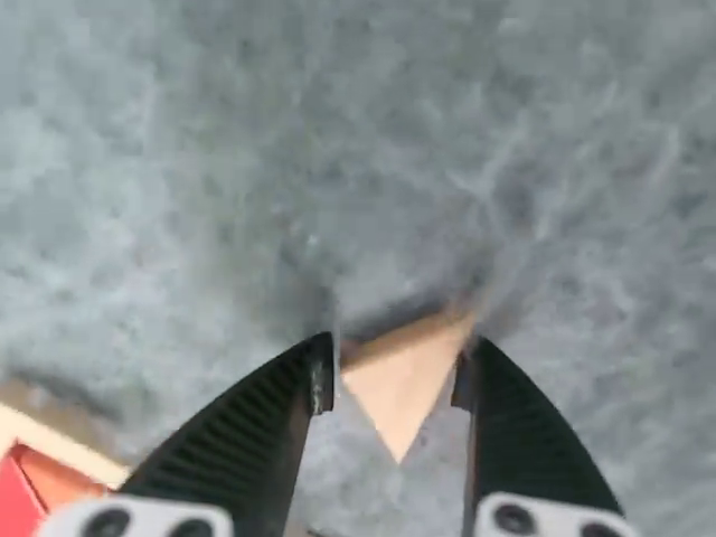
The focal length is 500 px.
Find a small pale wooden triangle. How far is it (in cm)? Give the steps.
Pixel: (396, 374)
Edges: (363, 345), (440, 390)
Span in the image = sqrt((440 - 363)**2 + (390 - 345)**2) = 89 px
Physical span ~ 2.2 cm
Distance from the camera = focal length * physical span / span in the image = 500 * 2.2 / 89 = 12.4 cm
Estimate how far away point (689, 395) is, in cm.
12.7
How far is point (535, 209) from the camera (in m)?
0.11
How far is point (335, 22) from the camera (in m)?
0.09
